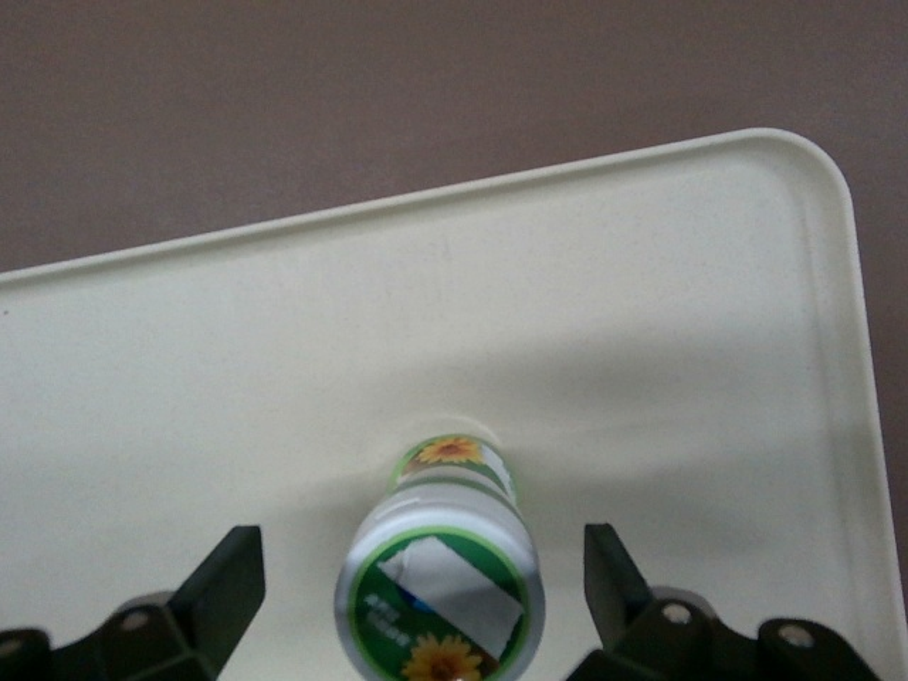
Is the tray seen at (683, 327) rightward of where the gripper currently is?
yep

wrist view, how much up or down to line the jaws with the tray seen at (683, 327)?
Approximately 5 centimetres up.

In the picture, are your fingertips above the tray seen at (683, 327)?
Nope.

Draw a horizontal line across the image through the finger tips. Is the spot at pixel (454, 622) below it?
Yep.

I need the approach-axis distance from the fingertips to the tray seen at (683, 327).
7 centimetres or so.

